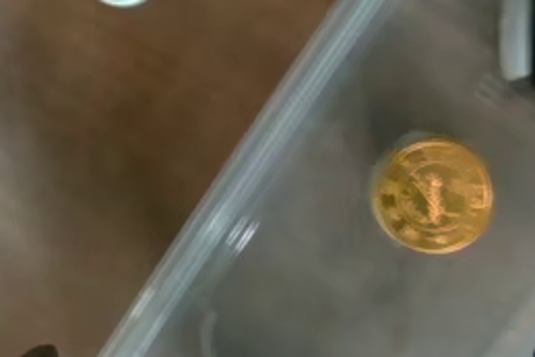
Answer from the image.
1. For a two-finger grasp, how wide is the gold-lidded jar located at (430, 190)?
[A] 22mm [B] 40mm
B
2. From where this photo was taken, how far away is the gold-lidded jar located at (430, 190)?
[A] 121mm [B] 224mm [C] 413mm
B
